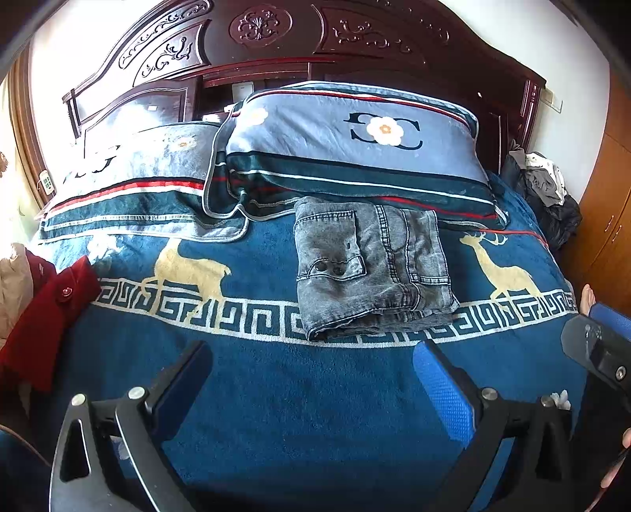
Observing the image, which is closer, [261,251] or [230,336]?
[230,336]

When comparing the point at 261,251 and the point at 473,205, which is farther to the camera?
the point at 473,205

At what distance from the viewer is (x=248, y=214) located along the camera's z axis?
41.5cm

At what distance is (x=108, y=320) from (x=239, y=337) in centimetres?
22.3

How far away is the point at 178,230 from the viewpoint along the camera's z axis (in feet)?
1.293

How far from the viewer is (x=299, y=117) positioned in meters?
0.464

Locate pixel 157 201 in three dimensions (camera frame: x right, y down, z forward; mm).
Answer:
(-304, -138, 396)

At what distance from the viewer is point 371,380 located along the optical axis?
24.6cm

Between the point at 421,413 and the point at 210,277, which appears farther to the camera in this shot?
the point at 210,277

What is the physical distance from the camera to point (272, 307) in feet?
1.029

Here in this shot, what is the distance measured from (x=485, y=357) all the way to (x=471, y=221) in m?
0.307

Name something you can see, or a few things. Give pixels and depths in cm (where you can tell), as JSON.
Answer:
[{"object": "pillow", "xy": [355, 149], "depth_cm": 46.4}, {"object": "grey jeans", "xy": [370, 268], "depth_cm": 30.2}, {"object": "headboard", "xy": [260, 43]}]

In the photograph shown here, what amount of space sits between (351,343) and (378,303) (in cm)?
6.5

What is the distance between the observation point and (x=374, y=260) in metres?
0.308

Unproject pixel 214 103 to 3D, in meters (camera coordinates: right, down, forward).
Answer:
(-0.327, -0.567, 0.629)

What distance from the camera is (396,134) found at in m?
0.461

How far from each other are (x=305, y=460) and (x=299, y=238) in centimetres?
27.5

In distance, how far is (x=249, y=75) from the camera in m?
0.559
